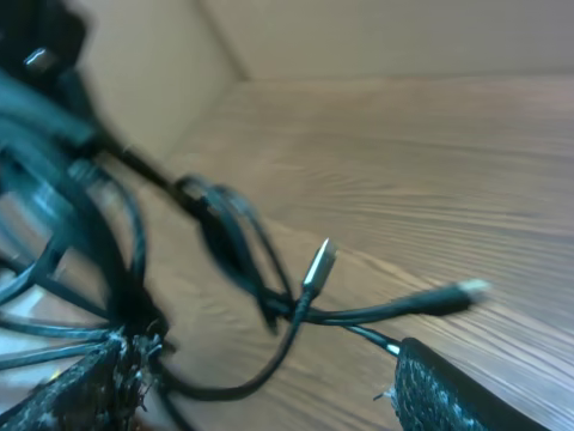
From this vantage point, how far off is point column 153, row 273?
29 in
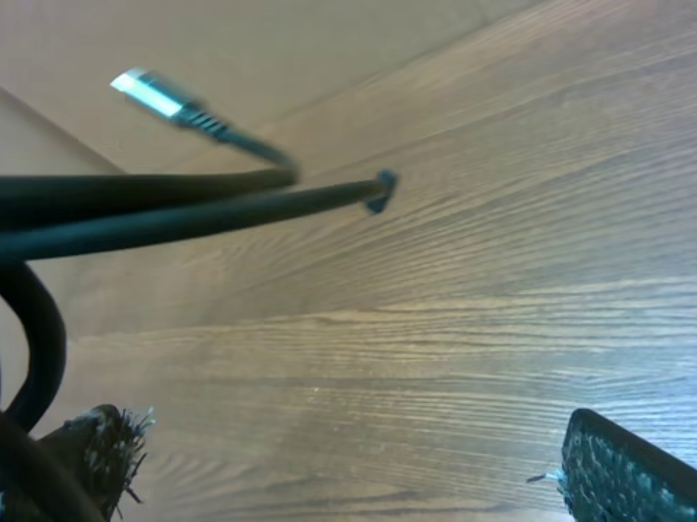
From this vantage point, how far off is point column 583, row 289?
14 in
